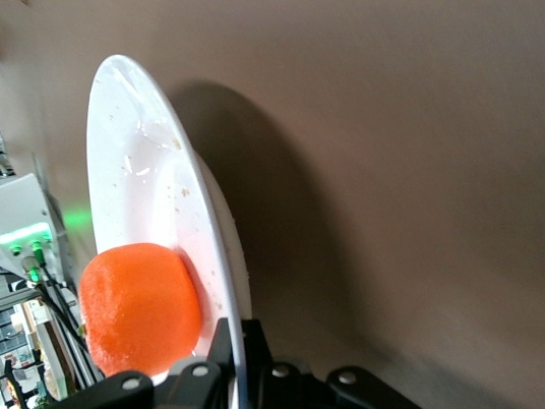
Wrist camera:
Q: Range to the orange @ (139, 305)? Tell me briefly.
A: Close to 204 mm.
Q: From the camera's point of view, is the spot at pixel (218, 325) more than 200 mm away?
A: no
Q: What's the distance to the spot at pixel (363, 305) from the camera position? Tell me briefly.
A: The camera is 146 mm from the spot at pixel (363, 305).
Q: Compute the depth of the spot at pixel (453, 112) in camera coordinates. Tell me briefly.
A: Looks like 103 mm.
